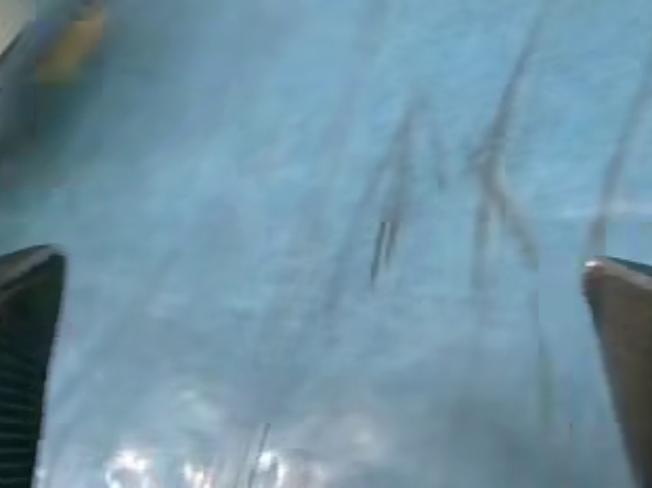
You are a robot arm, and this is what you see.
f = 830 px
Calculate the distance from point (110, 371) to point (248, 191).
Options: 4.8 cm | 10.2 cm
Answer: 4.8 cm
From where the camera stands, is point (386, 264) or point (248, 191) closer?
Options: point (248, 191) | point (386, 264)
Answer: point (386, 264)
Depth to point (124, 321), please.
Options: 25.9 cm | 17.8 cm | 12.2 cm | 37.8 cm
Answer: 17.8 cm
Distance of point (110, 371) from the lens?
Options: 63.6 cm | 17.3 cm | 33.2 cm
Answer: 17.3 cm
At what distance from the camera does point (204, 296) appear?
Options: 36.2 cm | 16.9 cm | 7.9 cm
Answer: 16.9 cm
